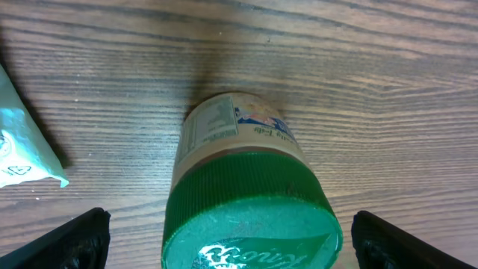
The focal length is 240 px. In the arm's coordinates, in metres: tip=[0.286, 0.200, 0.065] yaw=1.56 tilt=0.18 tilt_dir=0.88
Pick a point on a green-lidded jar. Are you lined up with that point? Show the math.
Green-lidded jar: pixel (251, 220)
Where the gripper would land: (236, 222)
Offset right in the image: about 0.004 m
Offset up in the image: about 0.017 m
Image right, in the arm's axes = (cos(yaw), sin(yaw)) = (cos(1.56), sin(1.56)) = (0.011, 1.000)
Image up, in the arm's axes = (-sin(yaw), cos(yaw)) = (-1.000, 0.011)
Move = offset right * image right + offset up * image up = 0.004 * (0.011, 1.000) + 0.017 * (-1.000, 0.011) = (-0.017, 0.004) m
New position = tip + move = (0.286, 0.200) + (-0.017, 0.004) = (0.269, 0.204) m
Length of the move = sqrt((-0.017)^2 + 0.004^2) = 0.017 m
Lined up (within 0.02 m)? 0.017 < 0.02, so yes
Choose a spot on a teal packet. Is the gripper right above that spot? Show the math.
Teal packet: pixel (28, 160)
Where the gripper would land: (236, 222)
Offset right in the image: about -0.104 m
Offset up in the image: about 0.000 m
Image right, in the arm's axes = (cos(yaw), sin(yaw)) = (cos(1.56), sin(1.56)) = (0.011, 1.000)
Image up, in the arm's axes = (-sin(yaw), cos(yaw)) = (-1.000, 0.011)
Move = offset right * image right + offset up * image up = -0.104 * (0.011, 1.000) + 0.000 * (-1.000, 0.011) = (-0.001, -0.104) m
New position = tip + move = (0.286, 0.200) + (-0.001, -0.104) = (0.285, 0.096) m
Length of the move = sqrt((-0.001)^2 + (-0.104)^2) = 0.104 m
Lined up (within 0.02 m)? 0.104 >= 0.02, so no
